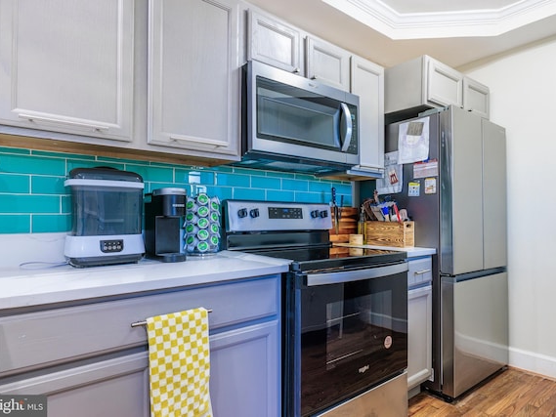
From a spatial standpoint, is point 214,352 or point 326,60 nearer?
point 214,352

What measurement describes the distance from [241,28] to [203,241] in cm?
106

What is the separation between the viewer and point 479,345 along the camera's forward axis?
2244 mm

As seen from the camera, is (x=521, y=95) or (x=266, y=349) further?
(x=521, y=95)

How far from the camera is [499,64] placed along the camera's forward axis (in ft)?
8.83

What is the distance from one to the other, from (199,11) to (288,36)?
0.51 meters

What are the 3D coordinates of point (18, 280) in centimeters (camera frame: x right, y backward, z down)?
(-81, -113, 23)

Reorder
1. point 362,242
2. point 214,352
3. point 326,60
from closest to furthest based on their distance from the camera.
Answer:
point 214,352
point 326,60
point 362,242

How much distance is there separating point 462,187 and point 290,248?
1.16 m

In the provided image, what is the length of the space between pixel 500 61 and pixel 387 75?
3.24 ft

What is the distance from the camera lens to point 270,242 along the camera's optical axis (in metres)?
1.98

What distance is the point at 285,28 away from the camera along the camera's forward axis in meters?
1.86

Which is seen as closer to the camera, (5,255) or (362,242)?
(5,255)

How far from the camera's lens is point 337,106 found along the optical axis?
199 centimetres

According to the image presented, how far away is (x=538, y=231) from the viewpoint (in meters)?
2.44

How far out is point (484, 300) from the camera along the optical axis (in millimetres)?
2300

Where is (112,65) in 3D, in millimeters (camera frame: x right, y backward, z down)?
(-631, -1366, -547)

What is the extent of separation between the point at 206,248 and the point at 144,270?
18.1 inches

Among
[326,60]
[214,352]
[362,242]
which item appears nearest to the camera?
[214,352]

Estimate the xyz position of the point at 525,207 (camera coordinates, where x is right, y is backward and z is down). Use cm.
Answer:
(183, -251, -1)

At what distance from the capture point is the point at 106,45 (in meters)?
1.35

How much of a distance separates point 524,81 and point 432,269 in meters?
1.64

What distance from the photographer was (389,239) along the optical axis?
2.31m
